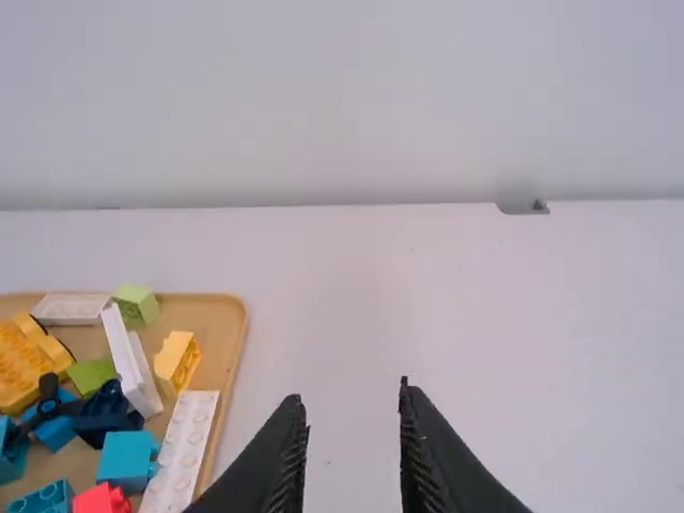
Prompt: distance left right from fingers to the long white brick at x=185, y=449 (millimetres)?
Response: Left 117mm

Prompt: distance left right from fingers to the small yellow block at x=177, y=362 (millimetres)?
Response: Left 135mm

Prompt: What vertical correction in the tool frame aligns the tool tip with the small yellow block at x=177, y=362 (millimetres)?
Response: Down 141mm

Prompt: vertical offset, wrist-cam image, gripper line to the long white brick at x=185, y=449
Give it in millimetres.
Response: Down 174mm

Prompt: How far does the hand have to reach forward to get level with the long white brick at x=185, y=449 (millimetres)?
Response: 132mm

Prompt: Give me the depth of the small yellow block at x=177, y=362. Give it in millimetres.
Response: 323mm

